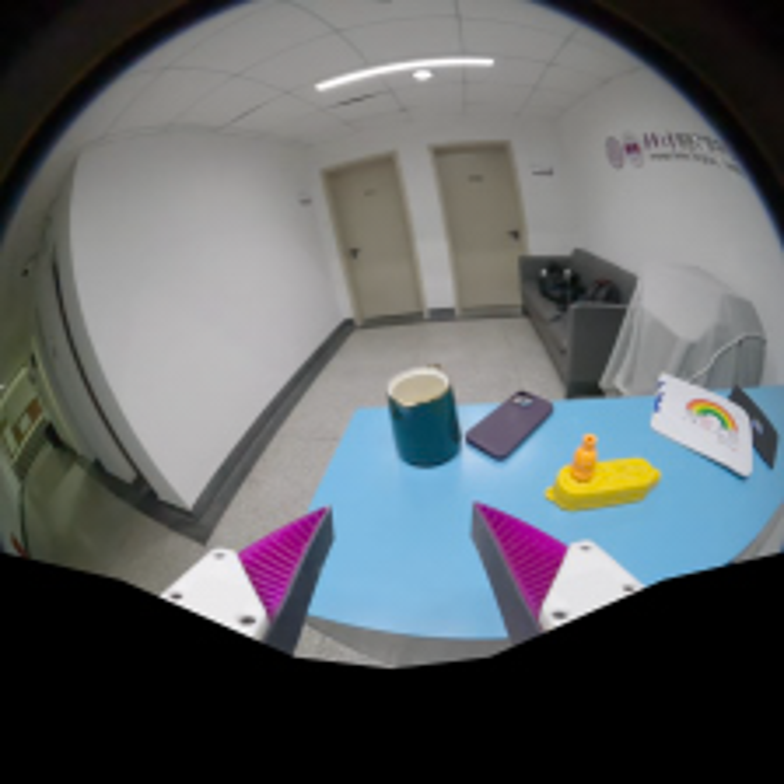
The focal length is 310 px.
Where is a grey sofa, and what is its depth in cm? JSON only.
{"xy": [579, 323], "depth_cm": 149.0}
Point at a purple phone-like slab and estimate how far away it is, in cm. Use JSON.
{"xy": [509, 425], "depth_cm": 46.9}
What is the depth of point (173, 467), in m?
1.328
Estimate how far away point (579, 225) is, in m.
2.512
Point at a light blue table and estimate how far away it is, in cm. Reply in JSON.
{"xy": [421, 526], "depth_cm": 35.8}
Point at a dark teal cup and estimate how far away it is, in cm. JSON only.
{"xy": [421, 414], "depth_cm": 39.4}
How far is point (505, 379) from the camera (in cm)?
216.6
